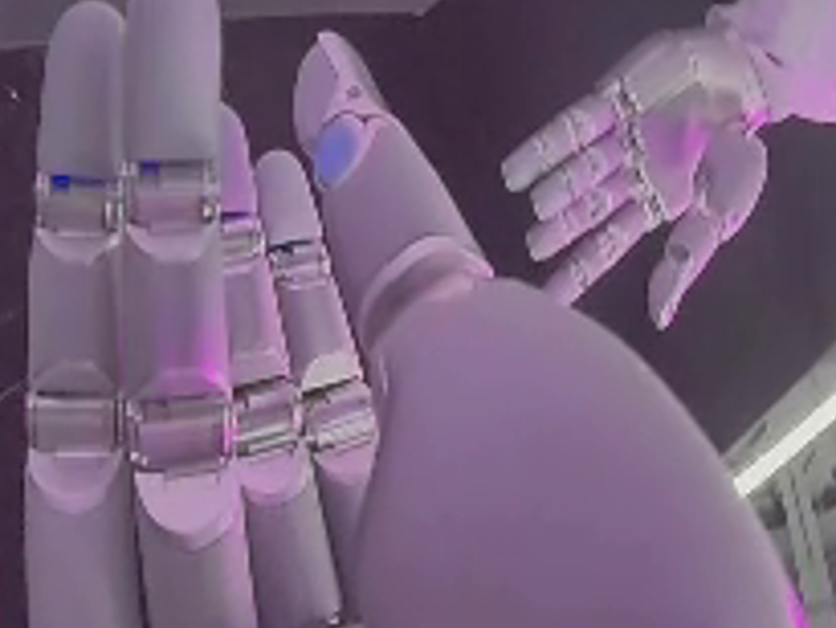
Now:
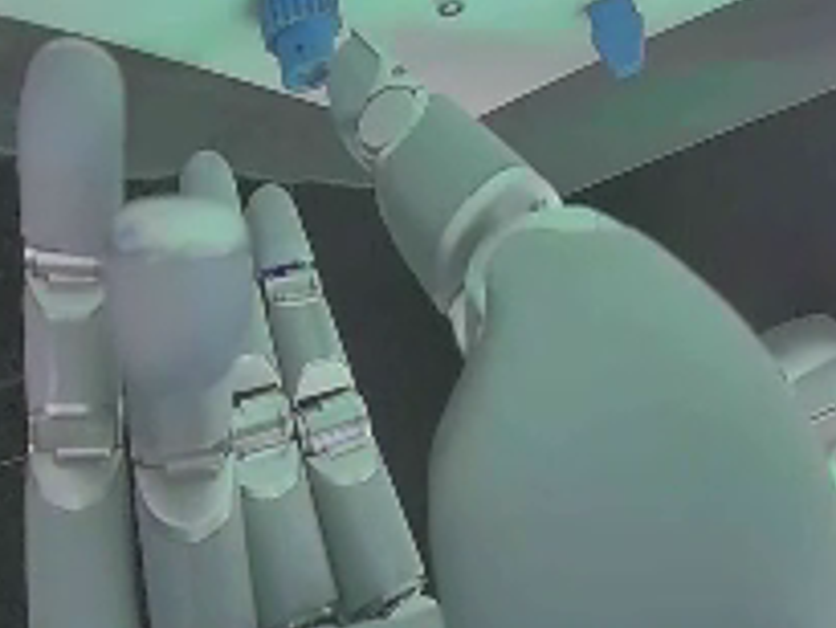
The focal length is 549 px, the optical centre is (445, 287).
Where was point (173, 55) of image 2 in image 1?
out of view
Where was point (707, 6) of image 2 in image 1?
out of view
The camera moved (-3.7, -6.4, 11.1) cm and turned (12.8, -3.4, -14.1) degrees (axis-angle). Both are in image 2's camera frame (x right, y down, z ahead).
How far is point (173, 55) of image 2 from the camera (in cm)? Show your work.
In image 1: out of view, so can't triangulate
Estimated depth ≈ 14.9 cm
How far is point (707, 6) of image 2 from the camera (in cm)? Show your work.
In image 1: out of view, so can't triangulate
Estimated depth ≈ 23.2 cm
